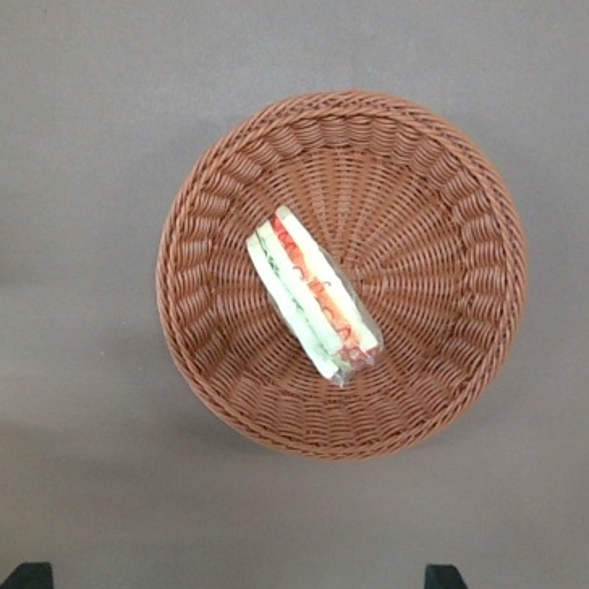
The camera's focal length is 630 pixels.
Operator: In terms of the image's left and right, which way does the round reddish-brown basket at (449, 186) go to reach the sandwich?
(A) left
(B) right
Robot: (A)
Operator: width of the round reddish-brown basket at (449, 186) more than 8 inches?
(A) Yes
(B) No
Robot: (A)
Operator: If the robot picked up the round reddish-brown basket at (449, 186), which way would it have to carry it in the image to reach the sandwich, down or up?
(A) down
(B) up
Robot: (A)
